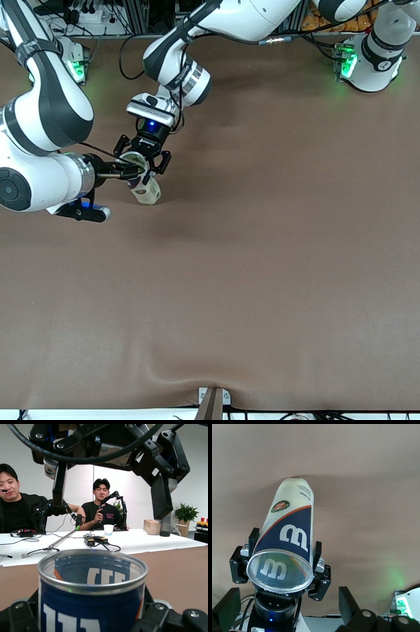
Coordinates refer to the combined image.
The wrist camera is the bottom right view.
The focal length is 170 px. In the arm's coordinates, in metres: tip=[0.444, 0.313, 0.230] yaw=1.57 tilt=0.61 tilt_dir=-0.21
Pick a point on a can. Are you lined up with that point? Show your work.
Can: pixel (291, 519)
Spot straight below the gripper: (294, 563)
Error right in the picture: about -0.012 m
Error up in the picture: about 0.023 m
Picture right, in the arm's axes = (cos(yaw), sin(yaw)) = (cos(1.57), sin(1.57)) = (0.001, 1.000)
Picture up, in the arm's axes = (-sin(yaw), cos(yaw)) = (-1.000, 0.001)
Move = error right * picture right + error up * picture up = -0.012 * (0.001, 1.000) + 0.023 * (-1.000, 0.001) = (-0.023, -0.012) m
Target = tip + move = (0.444, 0.313) + (-0.023, -0.012) = (0.421, 0.301) m
Distance to move = sqrt((-0.023)^2 + (-0.012)^2) = 0.026 m
Lined up (within 0.02 m)? 0.026 >= 0.02, so no
